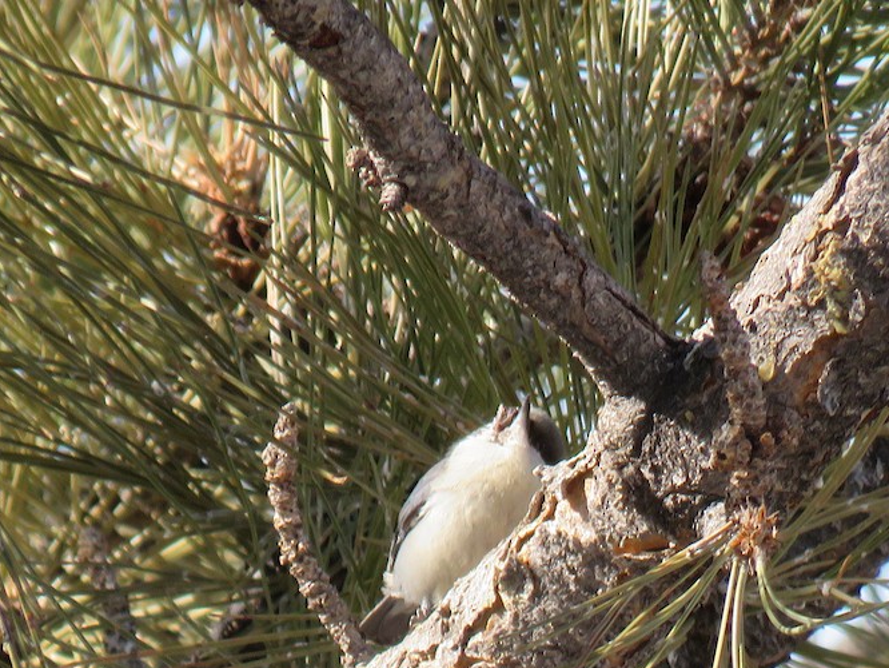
### Guess how far the small twig seen at <302, 545> is from the lens. (in inches)
27.5

### Grasp planning: width of the small twig seen at <302, 545>? (in inches)
0.3

### The small twig seen at <302, 545>: how long? (in inches)
3.1

